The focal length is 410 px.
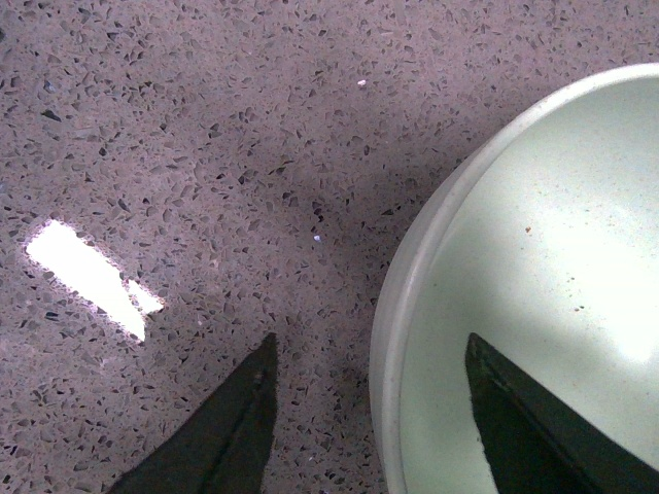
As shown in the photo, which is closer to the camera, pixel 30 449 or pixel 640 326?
pixel 30 449

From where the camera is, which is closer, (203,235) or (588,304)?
(203,235)

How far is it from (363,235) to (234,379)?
0.060 m

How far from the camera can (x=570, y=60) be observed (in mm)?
143

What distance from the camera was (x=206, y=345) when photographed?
11.3 centimetres

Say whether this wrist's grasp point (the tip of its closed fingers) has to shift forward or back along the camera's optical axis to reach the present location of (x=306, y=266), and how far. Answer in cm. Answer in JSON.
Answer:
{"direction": "forward", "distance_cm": 2.0}

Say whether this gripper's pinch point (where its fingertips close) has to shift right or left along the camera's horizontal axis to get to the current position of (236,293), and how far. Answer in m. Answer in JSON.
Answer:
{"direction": "left", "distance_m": 0.034}

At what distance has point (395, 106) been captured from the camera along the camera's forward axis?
12.8cm

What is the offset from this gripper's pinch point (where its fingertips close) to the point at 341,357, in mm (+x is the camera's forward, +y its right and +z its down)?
(21, -4, 9)

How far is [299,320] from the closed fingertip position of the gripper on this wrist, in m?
0.025

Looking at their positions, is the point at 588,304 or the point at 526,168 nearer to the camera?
the point at 526,168

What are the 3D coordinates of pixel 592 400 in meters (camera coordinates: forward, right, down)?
(0.136, 0.088, 0.050)

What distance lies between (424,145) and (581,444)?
9.2 centimetres

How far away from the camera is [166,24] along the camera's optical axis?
0.112 metres

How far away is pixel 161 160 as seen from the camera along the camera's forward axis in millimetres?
111

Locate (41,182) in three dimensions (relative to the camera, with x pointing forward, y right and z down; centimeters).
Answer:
(10.4, -7.4, -1.8)

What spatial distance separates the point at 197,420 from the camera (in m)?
0.071

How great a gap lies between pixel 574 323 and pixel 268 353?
0.107 m

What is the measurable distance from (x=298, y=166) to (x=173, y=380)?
2.72 inches

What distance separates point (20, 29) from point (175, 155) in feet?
0.159

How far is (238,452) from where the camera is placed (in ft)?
0.216

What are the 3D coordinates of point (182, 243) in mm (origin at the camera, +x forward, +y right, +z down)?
(112, -40, -2)

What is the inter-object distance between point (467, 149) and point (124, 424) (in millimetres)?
129

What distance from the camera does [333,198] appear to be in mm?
122

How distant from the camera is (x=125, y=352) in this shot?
0.108 meters
